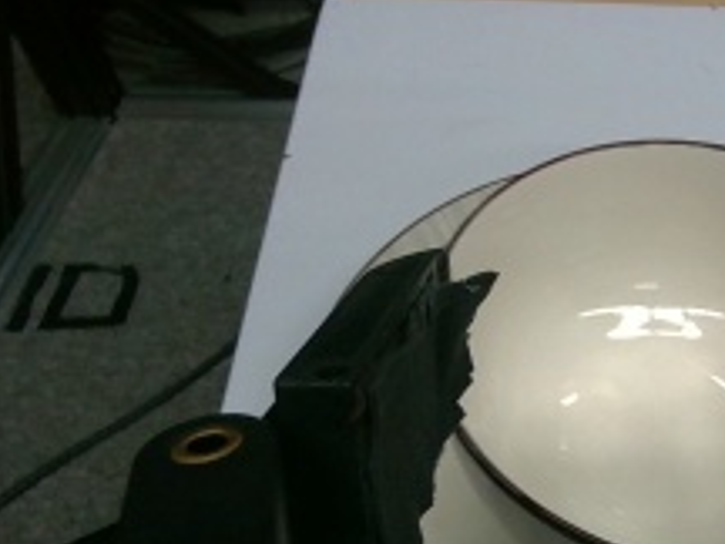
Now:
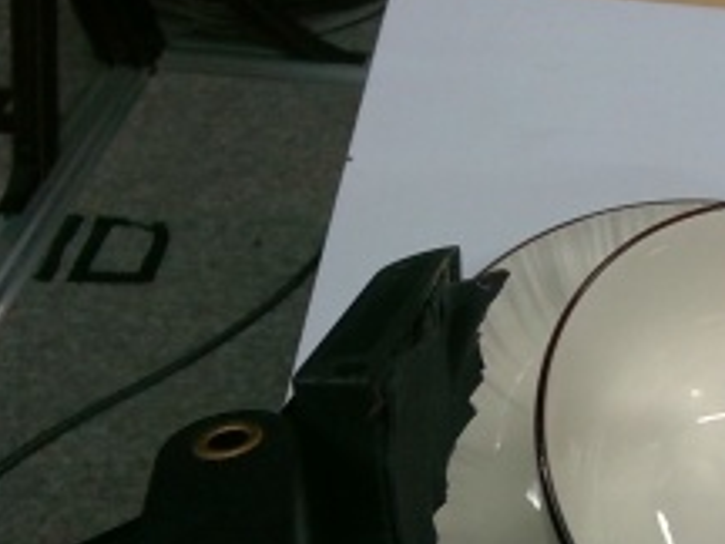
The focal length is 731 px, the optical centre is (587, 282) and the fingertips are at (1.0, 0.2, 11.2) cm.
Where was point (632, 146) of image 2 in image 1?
[552, 129]
